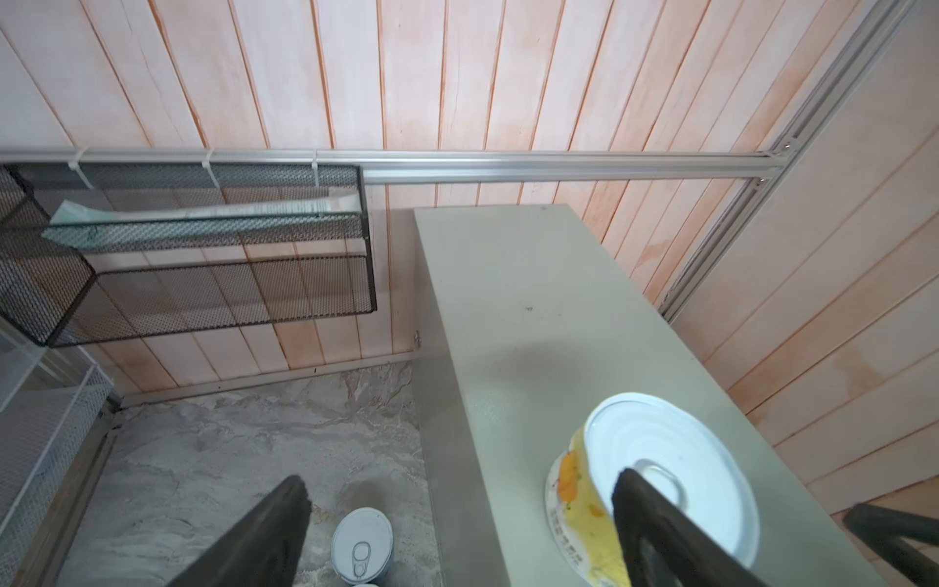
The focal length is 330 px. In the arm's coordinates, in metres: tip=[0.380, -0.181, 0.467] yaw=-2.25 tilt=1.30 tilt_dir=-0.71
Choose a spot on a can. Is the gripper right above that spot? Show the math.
Can: pixel (637, 433)
Going straight down, the gripper lands at: (437, 577)
Offset right in the image ≈ 0.095 m
Offset up in the image ≈ 0.043 m
Image right, in the arm's axes = (cos(yaw), sin(yaw)) = (cos(-2.25), sin(-2.25)) = (-0.628, -0.778)
Image up, in the arm's axes = (-sin(yaw), cos(yaw)) = (0.778, -0.628)
Move = offset right · image right + offset up · image up = 0.095 · (-0.628, -0.778) + 0.043 · (0.778, -0.628) = (-0.026, -0.101) m
Goal = tip + move = (0.380, -0.181) + (-0.026, -0.101) = (0.354, -0.282) m
Distance to move = √((-0.026)² + (-0.101)²) = 0.104 m
Lined up (within 0.02 m)? 0.104 ≥ 0.02, so no
